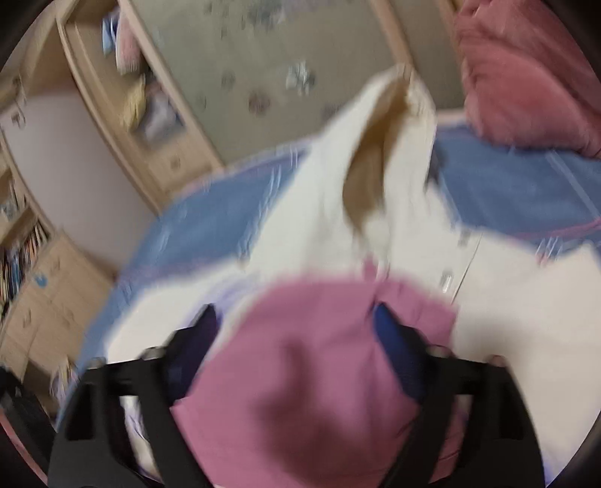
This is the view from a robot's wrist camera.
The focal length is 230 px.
Prompt: Quick one: the spot at [317, 240] nearer the lens than the wardrobe at [157, 124]? Return a boolean.
Response: True

Prompt: Does the spot at [478, 125] lie farther from the camera than the spot at [403, 362]? Return a boolean.
Response: True

Prompt: In terms of distance from the camera, does the spot at [495, 205] exceed the spot at [194, 218]? Return a boolean.
Response: False

Prompt: Next, the distance between the wardrobe at [157, 124] and the spot at [478, 125]. In centimetres, please. No need to be exact.
Response: Around 119 cm, point to point.

Prompt: If I drew a straight line from the spot at [317, 240] to the spot at [123, 289], how long would it be (centimetres)? No need to be exact.
Response: Close to 53 cm.

Prompt: Q: distance between the spot at [194, 218] and the spot at [466, 103] (centimetres)? No need to be exact.
Response: roughly 75 cm

Prompt: Any idea how far the spot at [495, 205] is from the spot at [403, 362] (centimetres)? No need to be exact.
Response: Straight line: 29 cm.

